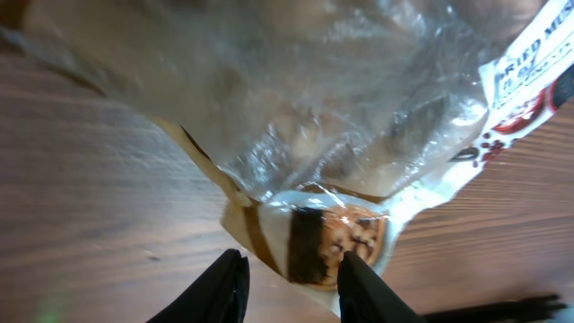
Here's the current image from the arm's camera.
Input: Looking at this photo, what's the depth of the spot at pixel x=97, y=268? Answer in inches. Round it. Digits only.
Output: 6
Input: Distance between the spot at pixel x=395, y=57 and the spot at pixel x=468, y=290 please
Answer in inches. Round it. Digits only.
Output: 13
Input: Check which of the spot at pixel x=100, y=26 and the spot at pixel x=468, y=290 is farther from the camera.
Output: spot at pixel x=468, y=290
